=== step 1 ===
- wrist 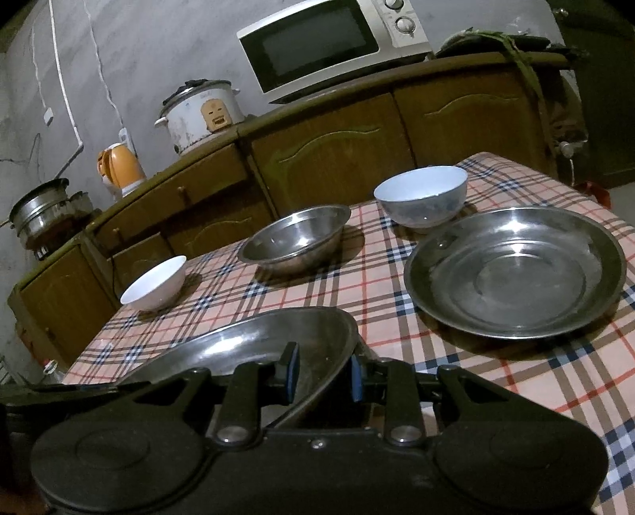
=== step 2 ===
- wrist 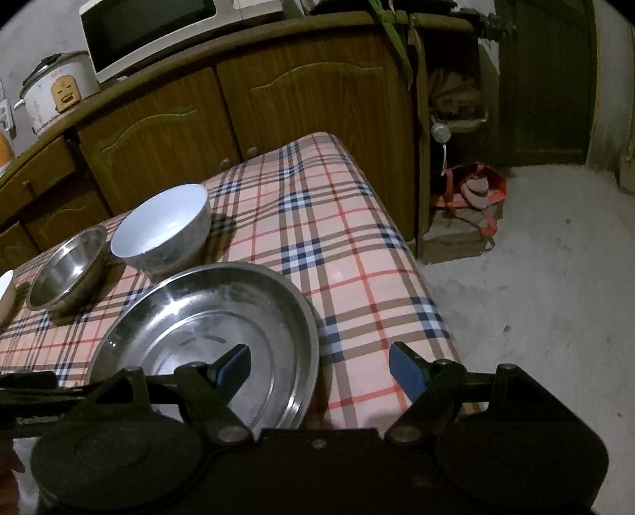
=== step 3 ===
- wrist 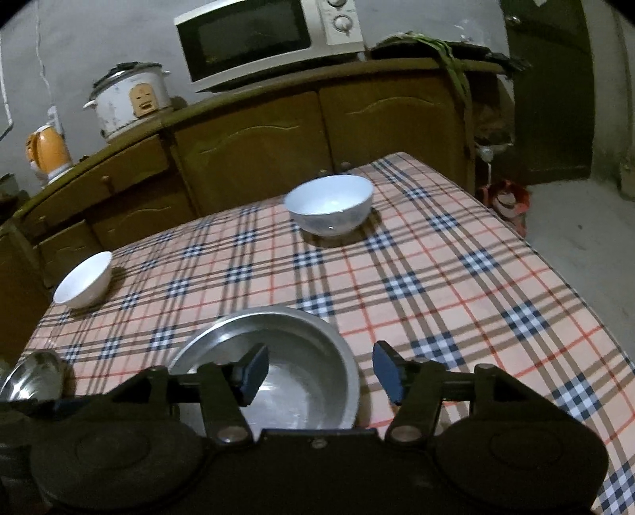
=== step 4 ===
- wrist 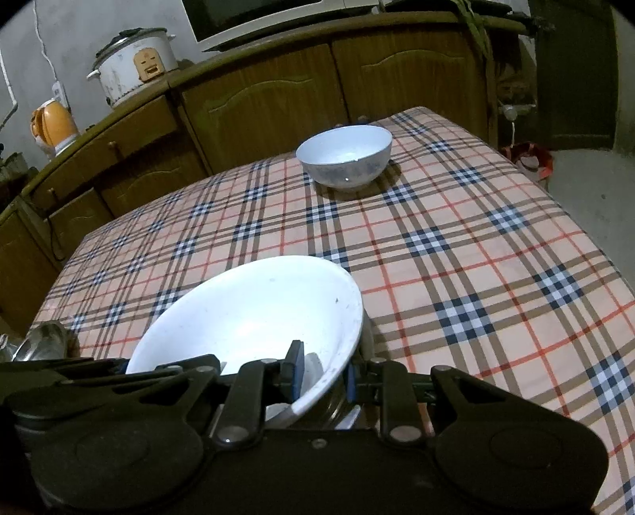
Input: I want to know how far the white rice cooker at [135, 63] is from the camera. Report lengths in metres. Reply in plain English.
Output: The white rice cooker at [135, 63] sits 0.575 m from the camera.
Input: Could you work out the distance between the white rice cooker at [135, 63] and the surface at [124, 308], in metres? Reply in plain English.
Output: From the white rice cooker at [135, 63] to the surface at [124, 308] it is 0.776 m.
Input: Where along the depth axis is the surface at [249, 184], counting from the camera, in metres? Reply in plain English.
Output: From where the picture was taken, the surface at [249, 184] is about 0.478 m away.
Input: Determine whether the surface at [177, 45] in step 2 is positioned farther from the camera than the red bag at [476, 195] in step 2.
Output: no
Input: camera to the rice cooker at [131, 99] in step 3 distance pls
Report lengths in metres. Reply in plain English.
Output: The camera sees the rice cooker at [131, 99] in step 3 at a depth of 0.652 m.
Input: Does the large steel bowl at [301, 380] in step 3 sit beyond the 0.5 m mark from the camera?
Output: no
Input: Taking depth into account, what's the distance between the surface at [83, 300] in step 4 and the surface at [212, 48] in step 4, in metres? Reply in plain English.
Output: Measured point to point, the surface at [83, 300] in step 4 and the surface at [212, 48] in step 4 are 0.657 m apart.
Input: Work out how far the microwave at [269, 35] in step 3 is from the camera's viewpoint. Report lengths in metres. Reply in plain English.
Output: Seen from the camera, the microwave at [269, 35] in step 3 lies at a depth of 0.549 m.
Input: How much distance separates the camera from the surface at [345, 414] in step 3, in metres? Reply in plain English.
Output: The picture puts the surface at [345, 414] in step 3 at a depth of 0.175 m.
